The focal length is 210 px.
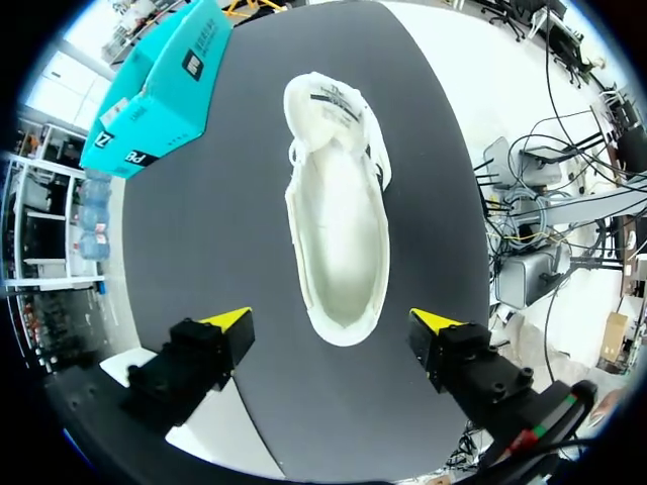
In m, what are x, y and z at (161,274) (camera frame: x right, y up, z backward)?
(-0.308, -0.068, -0.299)

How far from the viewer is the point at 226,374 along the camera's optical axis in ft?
0.230

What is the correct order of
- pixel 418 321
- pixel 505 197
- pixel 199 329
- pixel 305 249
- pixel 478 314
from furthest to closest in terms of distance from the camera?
1. pixel 505 197
2. pixel 478 314
3. pixel 305 249
4. pixel 418 321
5. pixel 199 329

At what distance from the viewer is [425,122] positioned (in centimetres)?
24.8

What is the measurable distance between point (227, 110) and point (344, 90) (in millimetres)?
286

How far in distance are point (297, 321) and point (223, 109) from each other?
36.6 cm

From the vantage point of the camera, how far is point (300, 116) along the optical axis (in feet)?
0.396

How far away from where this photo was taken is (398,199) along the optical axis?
24.9cm

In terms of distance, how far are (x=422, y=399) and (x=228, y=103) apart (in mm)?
584

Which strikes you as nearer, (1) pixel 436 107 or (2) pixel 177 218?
(1) pixel 436 107

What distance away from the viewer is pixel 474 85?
0.919 metres

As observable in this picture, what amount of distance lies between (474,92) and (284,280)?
1.604 meters

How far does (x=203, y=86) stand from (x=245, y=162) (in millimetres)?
204

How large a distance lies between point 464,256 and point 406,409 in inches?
9.87

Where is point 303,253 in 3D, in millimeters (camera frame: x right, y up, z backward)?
(-19, -12, -165)

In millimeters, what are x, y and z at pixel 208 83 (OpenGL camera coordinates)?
(-232, 299, -282)

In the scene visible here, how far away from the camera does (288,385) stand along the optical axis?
0.260 m

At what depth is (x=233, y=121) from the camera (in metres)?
0.288

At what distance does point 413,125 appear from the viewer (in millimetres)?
250

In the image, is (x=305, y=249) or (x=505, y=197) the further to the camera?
(x=505, y=197)

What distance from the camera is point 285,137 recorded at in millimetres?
273

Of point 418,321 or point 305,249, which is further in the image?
point 305,249

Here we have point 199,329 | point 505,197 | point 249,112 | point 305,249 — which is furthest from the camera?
point 505,197
